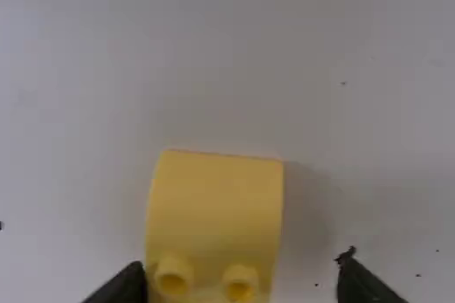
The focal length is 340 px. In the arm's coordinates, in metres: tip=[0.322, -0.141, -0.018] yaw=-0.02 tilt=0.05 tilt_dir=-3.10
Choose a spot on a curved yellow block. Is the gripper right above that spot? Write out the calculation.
Curved yellow block: pixel (217, 203)
Spot straight below the gripper: (242, 278)
Gap right in the picture ~ -0.006 m
Gap up in the picture ~ 0.027 m
Picture right, in the arm's axes = (cos(yaw), sin(yaw)) = (cos(-0.02), sin(-0.02)) = (1.000, -0.020)
Picture up, in the arm's axes = (-sin(yaw), cos(yaw)) = (0.020, 1.000)
Move = gap right * picture right + gap up * picture up = -0.006 * (1.000, -0.020) + 0.027 * (0.020, 1.000) = (-0.005, 0.027) m
Target = tip + move = (0.322, -0.141) + (-0.005, 0.027) = (0.317, -0.114) m
Length of the move = sqrt((-0.005)**2 + 0.027**2) = 0.027 m
Lined up (within 0.02 m)? 0.027 >= 0.02, so no
